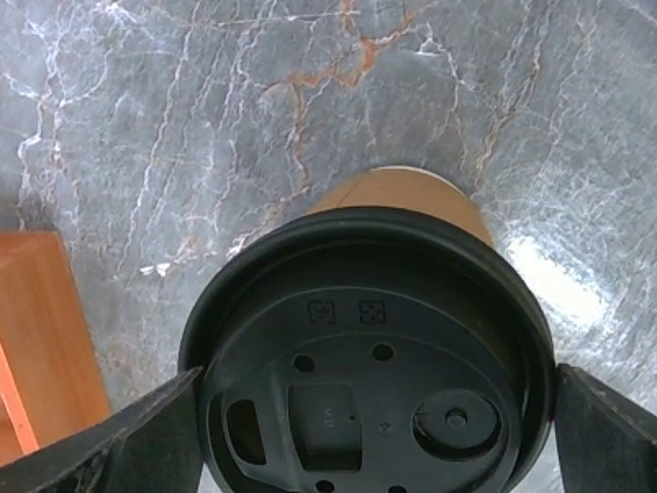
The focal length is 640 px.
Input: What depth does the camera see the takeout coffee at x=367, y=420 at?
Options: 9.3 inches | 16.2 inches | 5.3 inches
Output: 5.3 inches
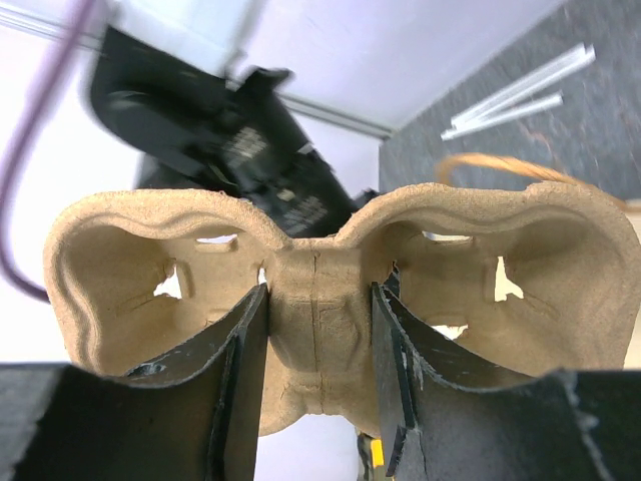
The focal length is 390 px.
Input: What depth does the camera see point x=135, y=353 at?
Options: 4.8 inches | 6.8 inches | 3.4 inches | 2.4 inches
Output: 6.8 inches
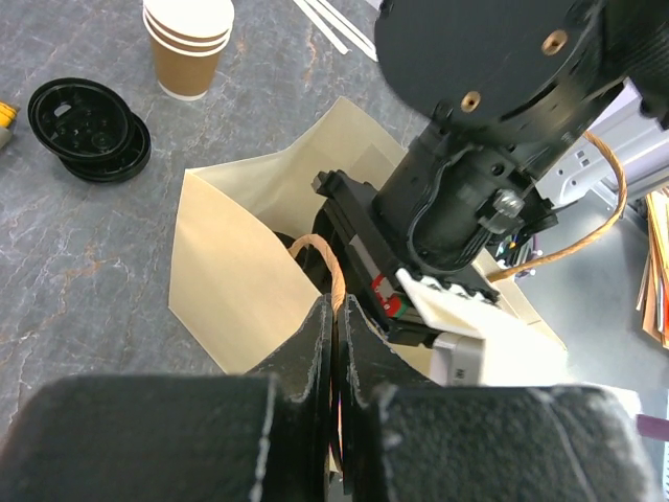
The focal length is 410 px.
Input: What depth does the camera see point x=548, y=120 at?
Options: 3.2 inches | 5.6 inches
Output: 5.6 inches
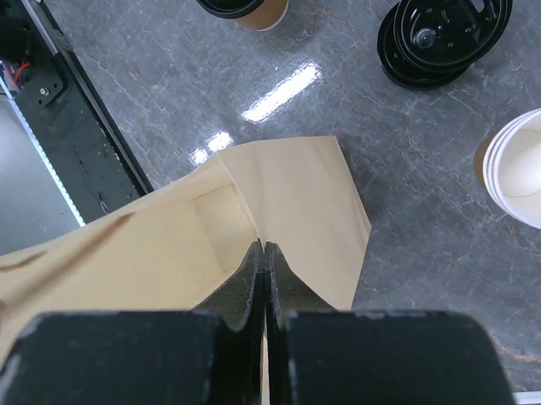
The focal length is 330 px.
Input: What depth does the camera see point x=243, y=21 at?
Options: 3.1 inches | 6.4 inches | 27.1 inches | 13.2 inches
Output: 13.2 inches
